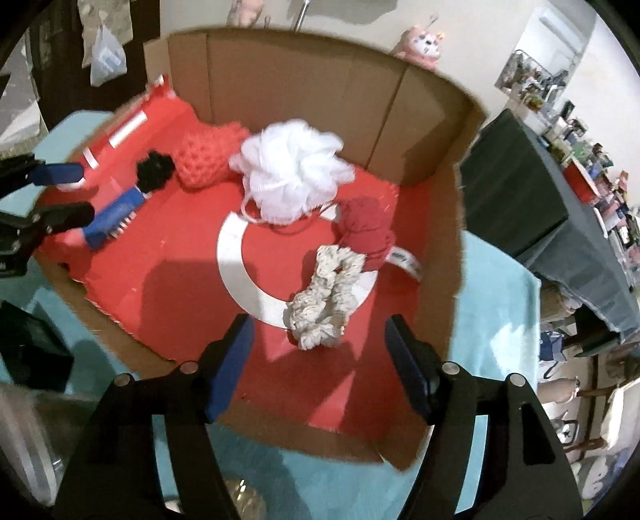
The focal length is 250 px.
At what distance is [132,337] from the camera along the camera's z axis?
0.132 metres

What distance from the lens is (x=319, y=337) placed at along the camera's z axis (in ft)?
0.478

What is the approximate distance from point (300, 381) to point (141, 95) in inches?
13.59

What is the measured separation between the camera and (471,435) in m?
0.042

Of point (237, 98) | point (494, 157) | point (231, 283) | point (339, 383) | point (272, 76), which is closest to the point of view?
point (339, 383)

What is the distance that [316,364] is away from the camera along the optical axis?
0.161m

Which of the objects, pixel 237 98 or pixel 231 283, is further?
pixel 237 98

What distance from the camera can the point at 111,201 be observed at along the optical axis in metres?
0.189

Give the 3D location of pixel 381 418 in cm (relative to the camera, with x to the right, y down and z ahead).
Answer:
(4.3, 11.2, 13.9)

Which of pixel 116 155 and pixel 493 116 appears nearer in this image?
pixel 116 155

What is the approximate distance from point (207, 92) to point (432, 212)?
28.8 centimetres

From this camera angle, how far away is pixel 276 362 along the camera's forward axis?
157 mm

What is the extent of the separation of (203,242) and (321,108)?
0.173 metres

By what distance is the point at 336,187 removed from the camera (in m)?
0.203

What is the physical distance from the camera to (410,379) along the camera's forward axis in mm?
77

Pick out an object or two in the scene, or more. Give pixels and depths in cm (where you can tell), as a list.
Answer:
- red yarn ball (366, 232): 18.9 cm
- dark-covered table (540, 208)
- cream scrunchie (326, 298): 16.6 cm

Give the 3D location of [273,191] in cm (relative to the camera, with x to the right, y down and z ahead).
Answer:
(-3.5, -4.9, 18.5)

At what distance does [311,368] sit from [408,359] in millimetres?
96
